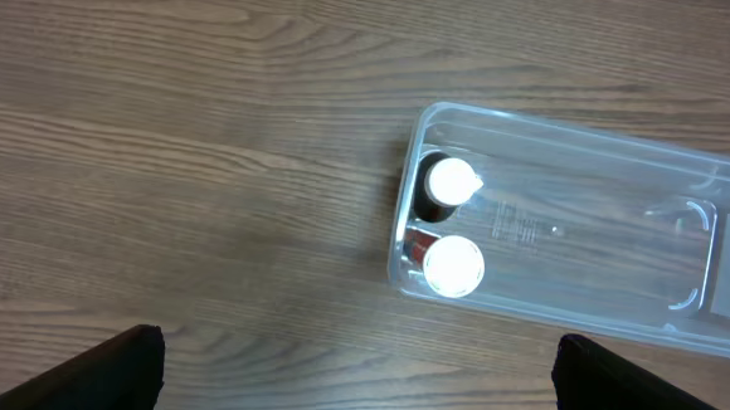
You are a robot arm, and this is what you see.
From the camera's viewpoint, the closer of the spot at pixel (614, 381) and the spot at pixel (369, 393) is the spot at pixel (614, 381).
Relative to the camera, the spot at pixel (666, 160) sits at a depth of 384 millimeters.
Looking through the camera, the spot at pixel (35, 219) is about 347 millimeters away.
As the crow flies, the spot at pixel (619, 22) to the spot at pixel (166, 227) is 457 millimeters.
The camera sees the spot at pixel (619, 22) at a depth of 385 millimeters.
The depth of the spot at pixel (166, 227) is 354 millimeters.
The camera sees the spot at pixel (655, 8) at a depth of 387 millimeters.
